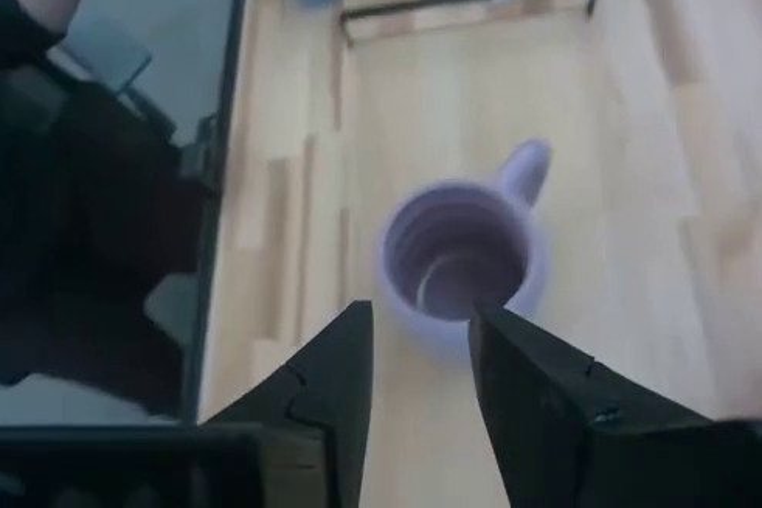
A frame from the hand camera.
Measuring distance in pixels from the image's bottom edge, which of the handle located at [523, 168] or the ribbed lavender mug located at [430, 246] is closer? the ribbed lavender mug
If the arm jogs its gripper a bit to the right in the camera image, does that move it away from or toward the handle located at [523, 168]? toward
